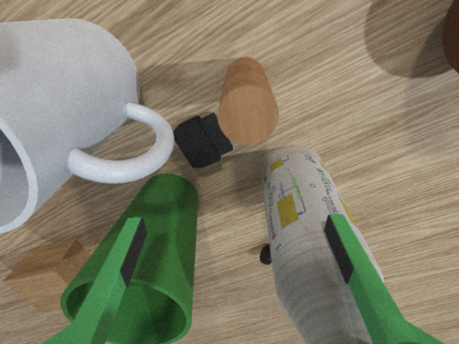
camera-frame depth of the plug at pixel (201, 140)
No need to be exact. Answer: 7 inches, roughly.
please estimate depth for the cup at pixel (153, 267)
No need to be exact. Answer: 5 inches from the camera.
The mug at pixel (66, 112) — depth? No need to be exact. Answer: It's 4 inches away.
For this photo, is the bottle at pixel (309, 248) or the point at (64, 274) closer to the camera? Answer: The closer one is the bottle at pixel (309, 248).
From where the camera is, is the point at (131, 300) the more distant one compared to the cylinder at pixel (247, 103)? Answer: Yes.
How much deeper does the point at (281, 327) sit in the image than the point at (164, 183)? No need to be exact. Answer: Close to 6 inches.
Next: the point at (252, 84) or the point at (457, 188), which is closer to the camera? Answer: I'd say the point at (252, 84).
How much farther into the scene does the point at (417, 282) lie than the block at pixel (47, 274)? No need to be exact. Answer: By about 2 inches.
